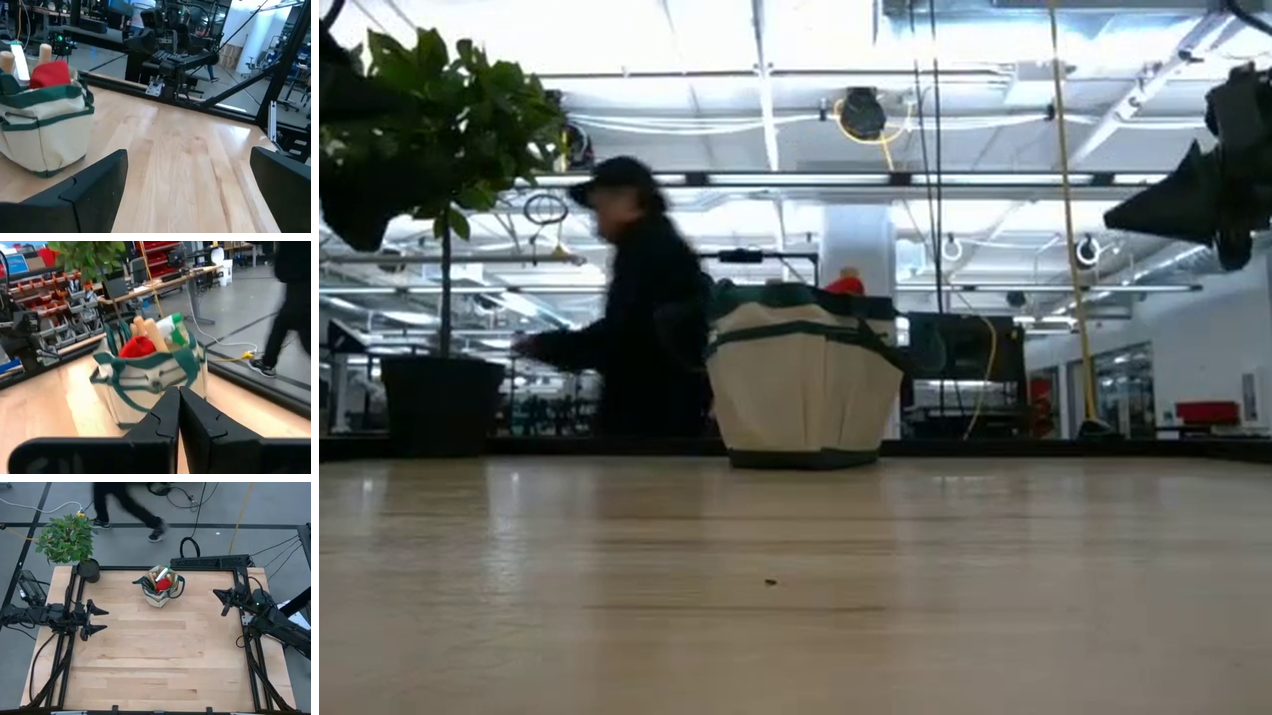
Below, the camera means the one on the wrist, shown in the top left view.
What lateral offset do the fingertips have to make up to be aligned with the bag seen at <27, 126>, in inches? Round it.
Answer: 7 in to the left
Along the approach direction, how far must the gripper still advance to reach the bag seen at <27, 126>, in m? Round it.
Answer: roughly 0.15 m
